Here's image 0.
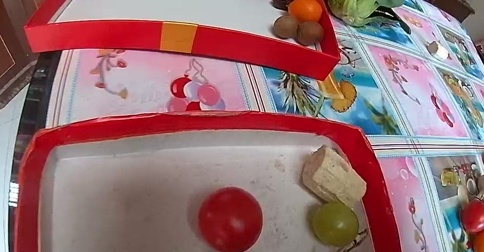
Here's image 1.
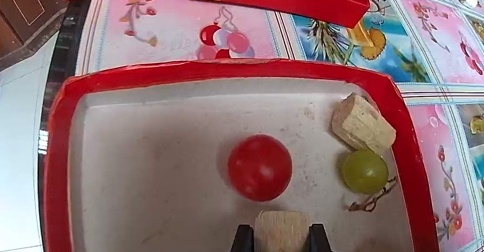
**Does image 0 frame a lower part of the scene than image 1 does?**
No

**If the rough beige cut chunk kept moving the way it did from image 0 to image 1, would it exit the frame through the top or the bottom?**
The top

